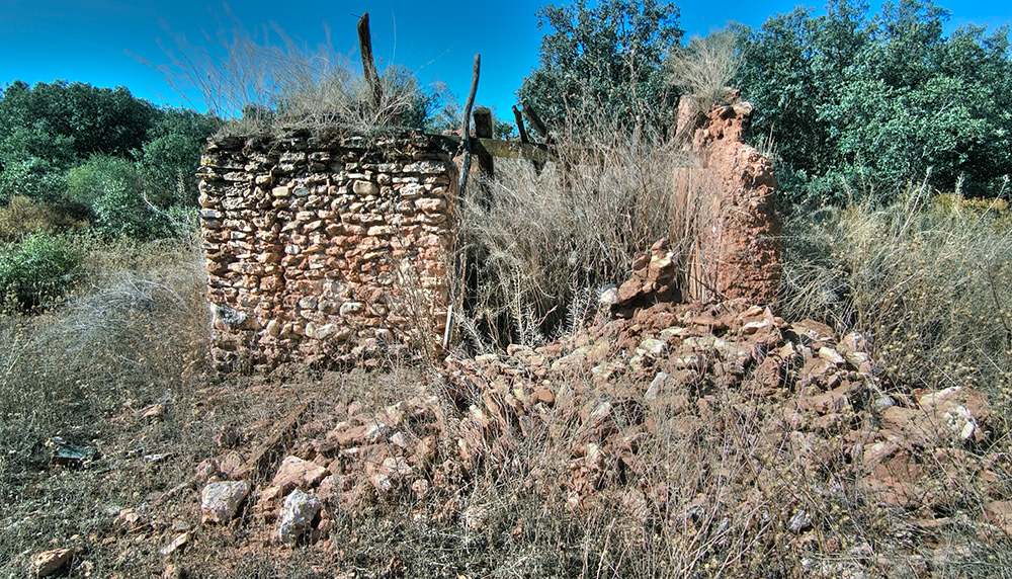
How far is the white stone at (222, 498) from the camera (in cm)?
271.9
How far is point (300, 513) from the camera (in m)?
2.566
